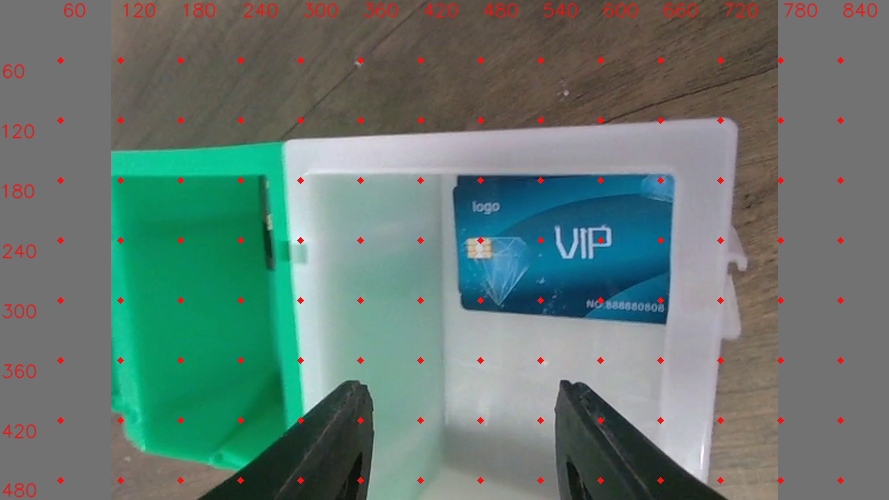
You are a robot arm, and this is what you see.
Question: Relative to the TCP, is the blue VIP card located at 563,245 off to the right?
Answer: Yes.

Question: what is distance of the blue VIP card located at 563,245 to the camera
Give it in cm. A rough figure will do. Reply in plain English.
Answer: Roughly 18 centimeters.

